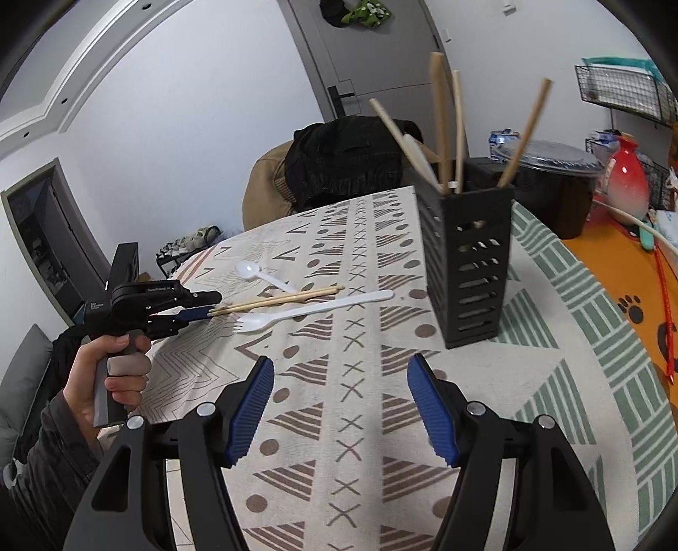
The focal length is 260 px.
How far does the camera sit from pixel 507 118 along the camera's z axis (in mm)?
820

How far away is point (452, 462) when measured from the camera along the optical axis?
0.202 feet

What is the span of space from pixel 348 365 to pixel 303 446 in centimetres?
7.6

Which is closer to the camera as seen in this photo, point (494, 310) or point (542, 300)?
point (494, 310)

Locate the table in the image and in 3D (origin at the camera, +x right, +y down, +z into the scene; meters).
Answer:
(360, 424), at (0.015, 0.093, 0.163)

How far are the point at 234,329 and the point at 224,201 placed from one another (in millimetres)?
1764

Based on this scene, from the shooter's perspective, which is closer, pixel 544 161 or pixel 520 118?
pixel 544 161

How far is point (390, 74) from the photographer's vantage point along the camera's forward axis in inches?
46.10

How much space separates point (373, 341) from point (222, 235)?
1918mm

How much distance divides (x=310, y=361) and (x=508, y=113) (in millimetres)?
1313

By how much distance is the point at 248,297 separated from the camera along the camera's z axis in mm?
331

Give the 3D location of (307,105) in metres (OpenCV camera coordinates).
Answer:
(-0.195, -1.156, 1.324)

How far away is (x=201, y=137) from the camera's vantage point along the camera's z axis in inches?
55.47

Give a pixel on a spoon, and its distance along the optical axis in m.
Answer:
(264, 275), 0.350 m

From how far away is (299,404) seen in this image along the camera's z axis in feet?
0.623

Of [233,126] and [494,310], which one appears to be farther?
[233,126]

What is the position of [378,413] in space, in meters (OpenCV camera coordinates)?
(0.027, 0.086, 0.165)

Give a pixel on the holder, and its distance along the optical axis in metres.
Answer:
(470,263), 0.140 metres

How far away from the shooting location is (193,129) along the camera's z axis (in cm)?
136.2

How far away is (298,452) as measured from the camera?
15.7cm
